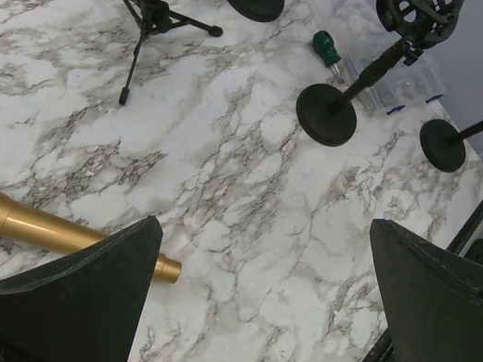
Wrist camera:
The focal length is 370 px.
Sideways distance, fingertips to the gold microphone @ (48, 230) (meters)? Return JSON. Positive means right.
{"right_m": -0.220}

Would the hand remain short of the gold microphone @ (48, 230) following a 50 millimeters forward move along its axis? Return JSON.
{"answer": true}

